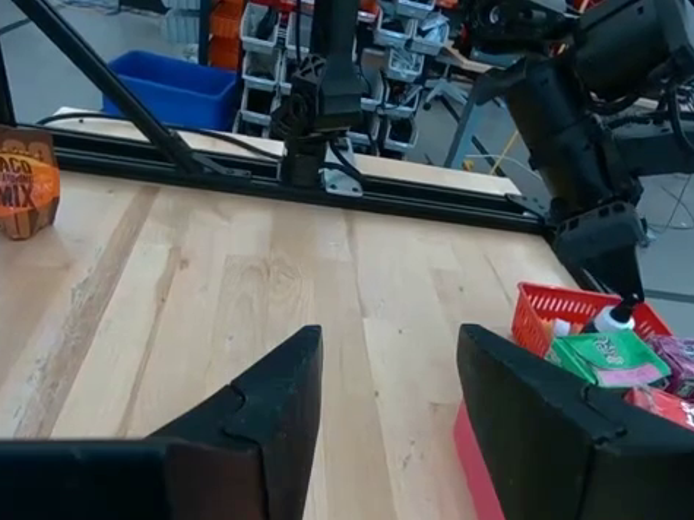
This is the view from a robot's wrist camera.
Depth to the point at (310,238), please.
Approximately 56.2 cm.

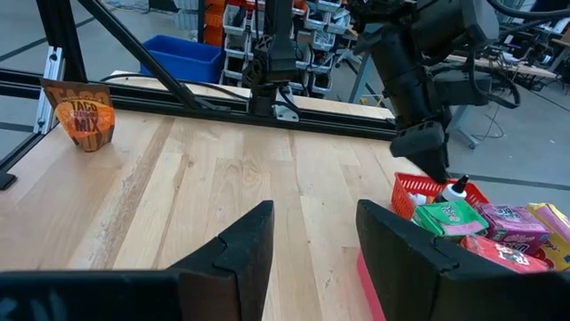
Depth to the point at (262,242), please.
Approximately 8.0 cm.

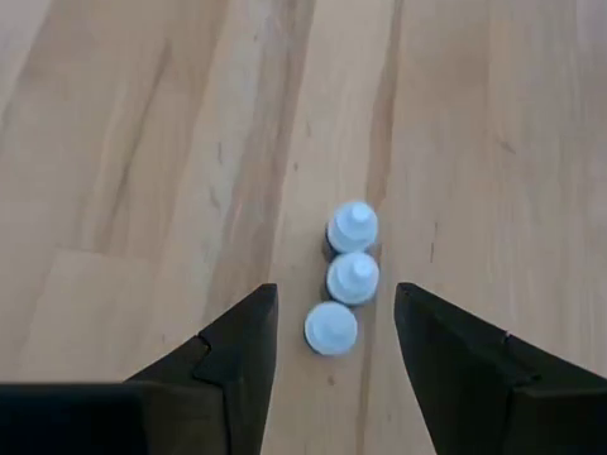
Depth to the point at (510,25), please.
Approximately 21.9 cm.

